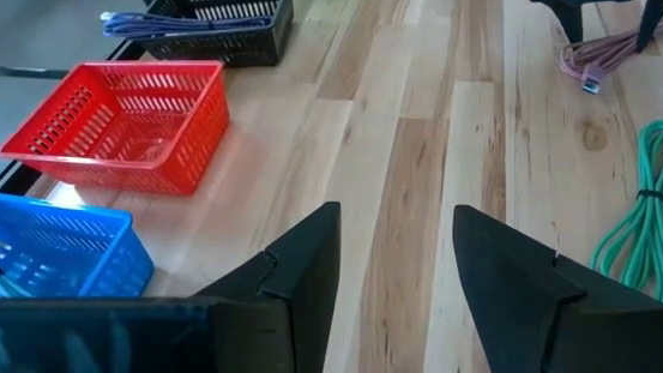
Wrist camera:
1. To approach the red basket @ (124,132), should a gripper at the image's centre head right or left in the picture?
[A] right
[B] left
B
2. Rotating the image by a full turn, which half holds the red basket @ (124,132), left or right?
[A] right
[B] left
B
